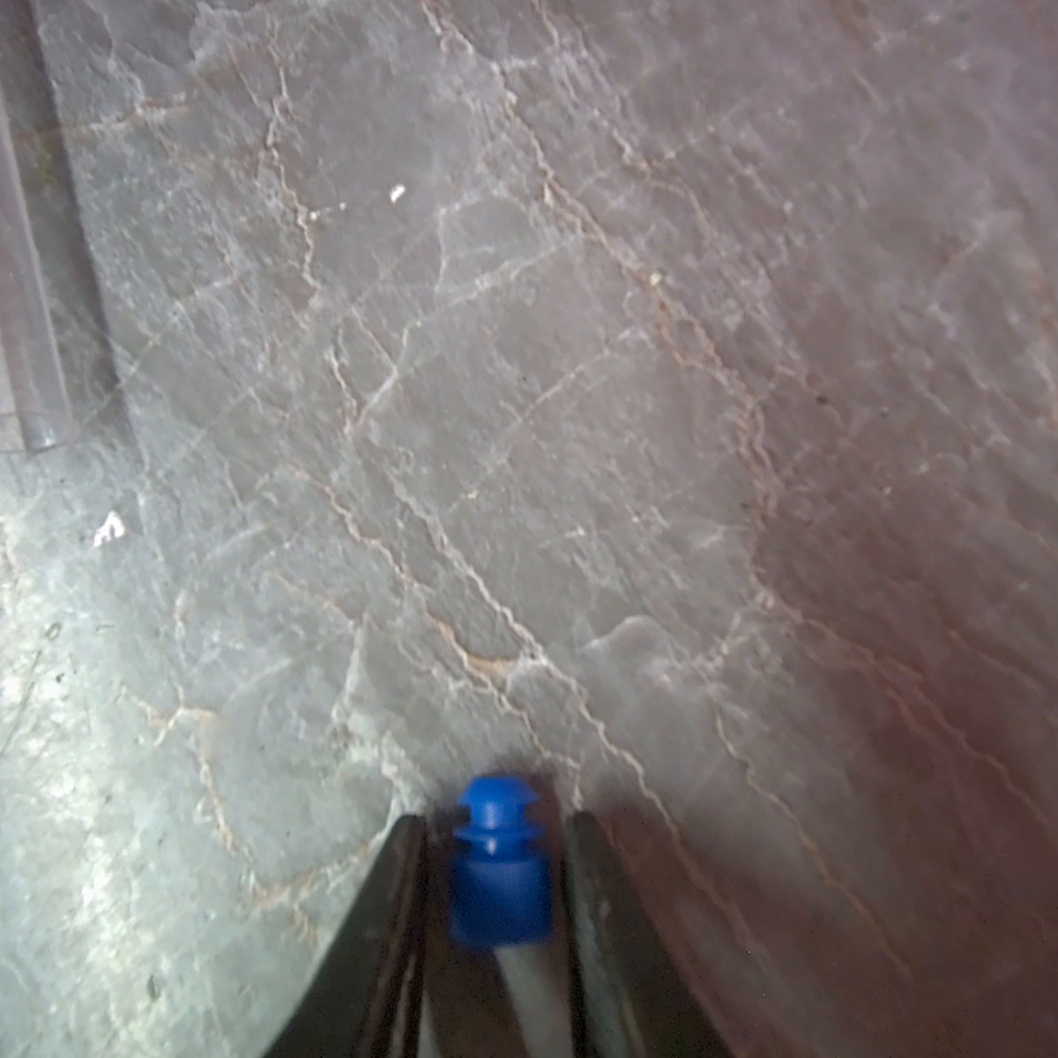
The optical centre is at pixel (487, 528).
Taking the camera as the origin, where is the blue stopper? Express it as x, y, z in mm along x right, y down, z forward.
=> (2, 48, 87)
